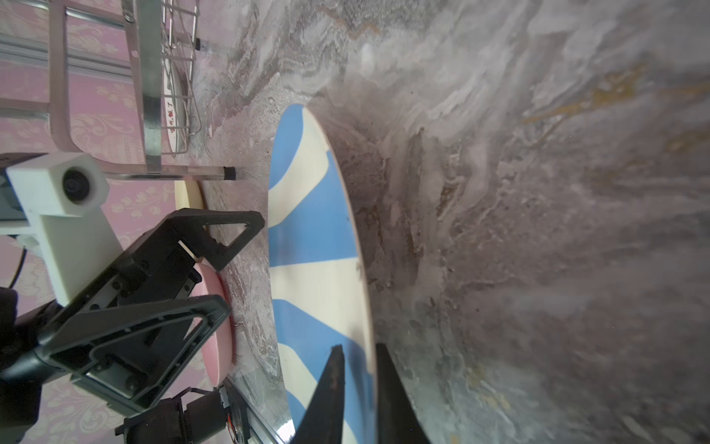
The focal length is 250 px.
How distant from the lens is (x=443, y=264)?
10.8 cm

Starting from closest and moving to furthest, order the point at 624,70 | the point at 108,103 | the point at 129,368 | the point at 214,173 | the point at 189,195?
the point at 624,70, the point at 129,368, the point at 214,173, the point at 189,195, the point at 108,103

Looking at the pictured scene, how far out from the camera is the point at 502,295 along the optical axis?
92mm

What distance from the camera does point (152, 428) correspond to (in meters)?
0.371

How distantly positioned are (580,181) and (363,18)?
120mm

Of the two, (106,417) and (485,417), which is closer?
(485,417)

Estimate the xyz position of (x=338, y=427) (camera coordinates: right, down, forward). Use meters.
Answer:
(-0.004, 0.049, 0.063)

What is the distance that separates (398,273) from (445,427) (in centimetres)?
6.9

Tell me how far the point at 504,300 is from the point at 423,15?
0.111m

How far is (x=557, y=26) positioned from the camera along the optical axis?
73 millimetres

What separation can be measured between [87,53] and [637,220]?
101.5 centimetres

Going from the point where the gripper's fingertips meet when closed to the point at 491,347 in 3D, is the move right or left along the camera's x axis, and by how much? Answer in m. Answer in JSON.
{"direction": "right", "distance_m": 0.052}

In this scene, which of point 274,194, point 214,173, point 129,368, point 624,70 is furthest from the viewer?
point 214,173

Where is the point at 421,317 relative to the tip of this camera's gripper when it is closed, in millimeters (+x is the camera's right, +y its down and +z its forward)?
(31, -6, 25)

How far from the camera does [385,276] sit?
13.6cm

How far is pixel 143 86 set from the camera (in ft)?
0.600

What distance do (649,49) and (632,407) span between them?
8.8 centimetres

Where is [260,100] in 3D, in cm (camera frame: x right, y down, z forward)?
(-9.0, -10.3, 23.6)

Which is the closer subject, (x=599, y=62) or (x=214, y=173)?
(x=599, y=62)

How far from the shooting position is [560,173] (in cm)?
7.6

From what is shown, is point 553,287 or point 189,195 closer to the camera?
point 553,287

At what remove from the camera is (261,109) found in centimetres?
23.6

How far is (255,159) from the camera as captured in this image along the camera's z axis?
10.29 inches

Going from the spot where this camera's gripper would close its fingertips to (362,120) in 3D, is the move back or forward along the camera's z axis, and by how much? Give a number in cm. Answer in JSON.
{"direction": "forward", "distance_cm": 4.2}

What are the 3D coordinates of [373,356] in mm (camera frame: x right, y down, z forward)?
(6, 40, 77)

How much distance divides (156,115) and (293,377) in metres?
0.225

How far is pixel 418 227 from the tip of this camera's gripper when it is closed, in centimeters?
5.9
